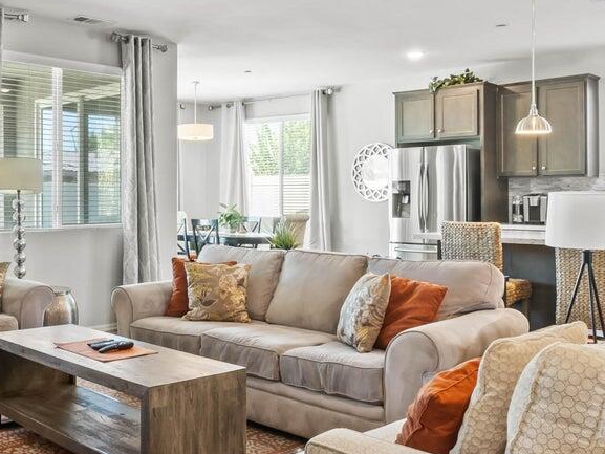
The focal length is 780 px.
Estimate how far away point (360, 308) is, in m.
3.910
